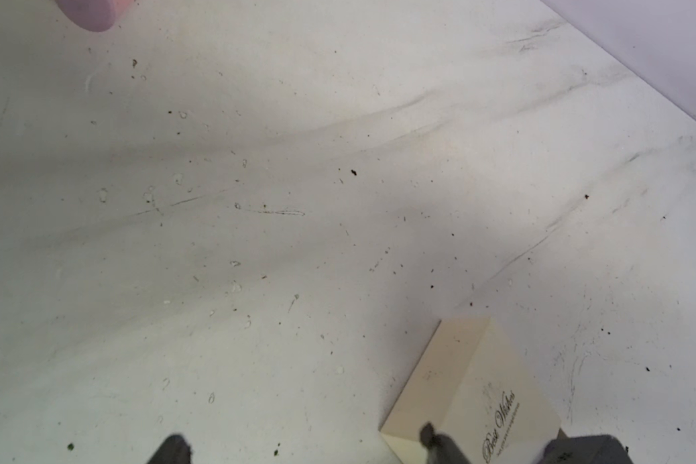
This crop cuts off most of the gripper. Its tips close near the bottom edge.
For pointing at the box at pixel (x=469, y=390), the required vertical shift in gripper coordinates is down.
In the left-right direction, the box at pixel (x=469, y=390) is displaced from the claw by 7.9 centimeters to the right.
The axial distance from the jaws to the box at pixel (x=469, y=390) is 10.3 centimeters.
